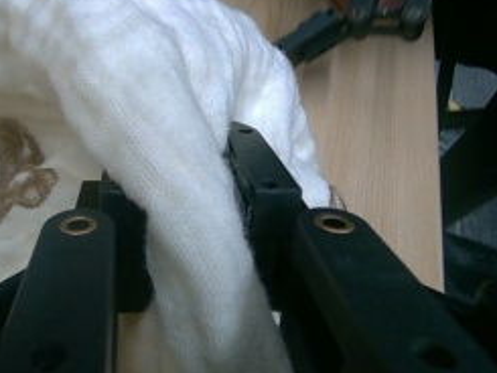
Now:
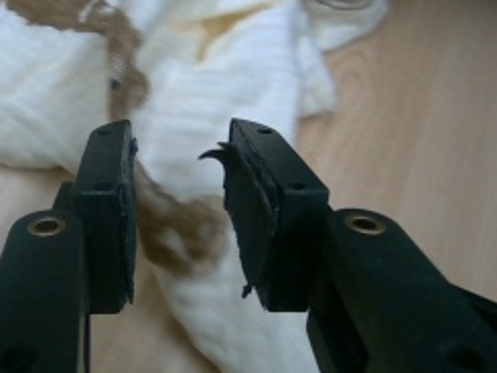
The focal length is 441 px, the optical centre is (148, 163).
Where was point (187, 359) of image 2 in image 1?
out of view
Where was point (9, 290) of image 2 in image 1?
on the gripper
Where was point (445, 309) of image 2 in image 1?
on the gripper
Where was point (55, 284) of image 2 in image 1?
on the gripper
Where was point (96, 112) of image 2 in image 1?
out of view
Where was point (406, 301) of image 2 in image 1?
on the gripper
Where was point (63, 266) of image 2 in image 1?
on the gripper
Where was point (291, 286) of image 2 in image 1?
on the gripper
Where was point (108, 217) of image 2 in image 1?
on the gripper
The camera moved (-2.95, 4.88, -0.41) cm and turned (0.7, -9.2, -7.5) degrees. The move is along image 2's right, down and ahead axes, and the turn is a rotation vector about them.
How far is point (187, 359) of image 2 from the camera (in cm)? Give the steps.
Same point in image 1: out of view, so can't triangulate
Depth ~ 13.0 cm
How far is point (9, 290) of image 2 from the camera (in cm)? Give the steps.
Same point in image 1: it moves with the camera, so can't triangulate
Depth ~ 6.0 cm
